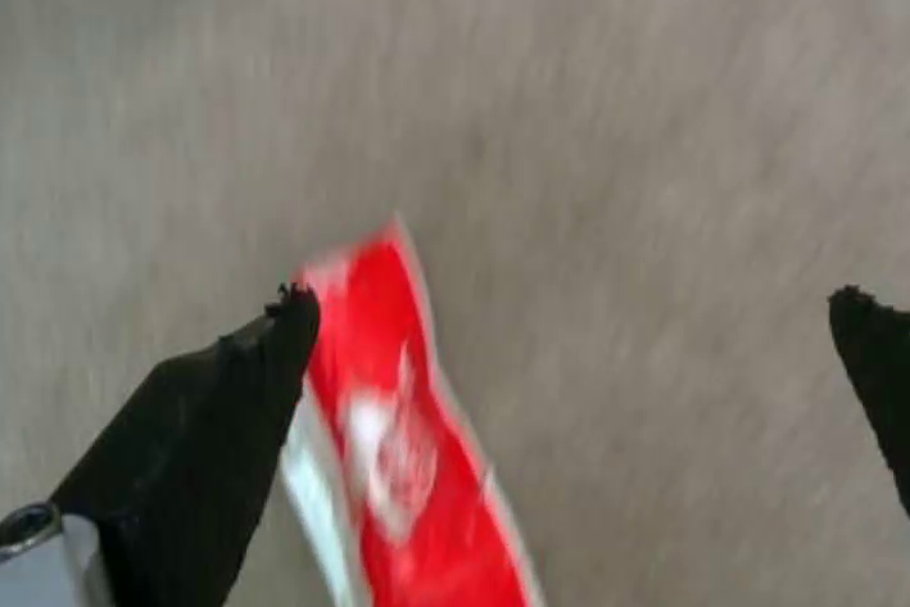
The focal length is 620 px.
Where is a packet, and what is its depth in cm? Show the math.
Location: (415, 480)
Opposite edges: (294, 507), (475, 439)
Span in pixels = √((475 - 294)² + (507 - 439)²) = 193 px
Actual span ≈ 8.8 cm
Depth = focal length × actual span / span in pixels = 620 × 8.8 / 193 = 28.3 cm
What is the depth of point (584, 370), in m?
0.338
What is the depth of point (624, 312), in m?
0.347
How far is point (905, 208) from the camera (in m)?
0.386
